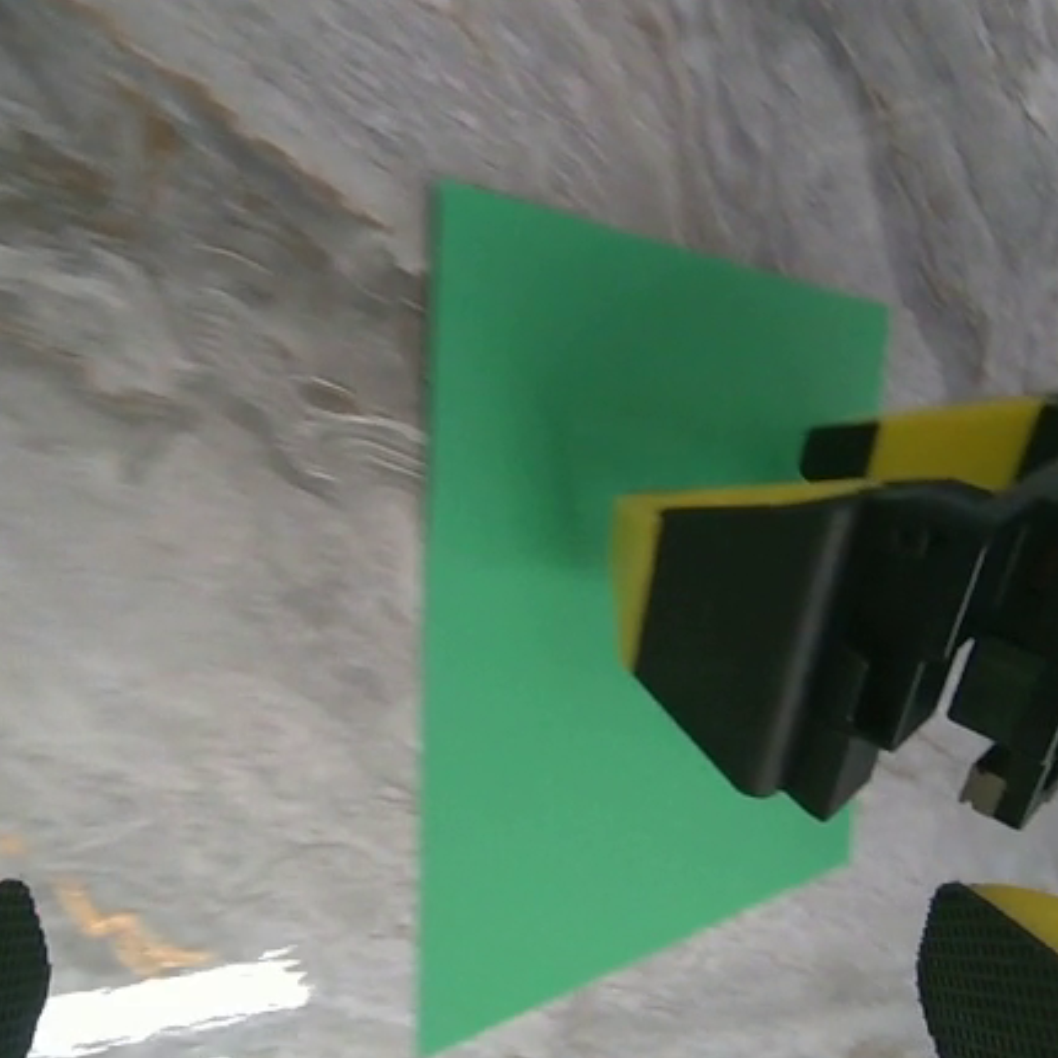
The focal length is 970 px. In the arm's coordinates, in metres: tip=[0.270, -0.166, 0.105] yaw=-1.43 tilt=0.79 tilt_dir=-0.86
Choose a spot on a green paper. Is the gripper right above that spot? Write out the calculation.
Green paper: at (611, 362)
Spot straight below the gripper: (123, 759)
Error right in the picture ≈ 0.121 m
Error up in the picture ≈ 0.080 m
Picture right, in the arm's axes = (cos(yaw), sin(yaw)) = (cos(-1.43), sin(-1.43)) = (0.140, -0.990)
Picture up, in the arm's axes = (-sin(yaw), cos(yaw)) = (0.990, 0.140)
Move = error right × picture right + error up × picture up = 0.121 × (0.140, -0.990) + 0.080 × (0.990, 0.140) = (0.096, -0.109) m
Target = tip + move = (0.270, -0.166) + (0.096, -0.109) = (0.366, -0.275) m
Length of the move = √(0.096² + (-0.109)²) = 0.145 m
Lined up (within 0.02 m)? 0.145 ≥ 0.02, so no
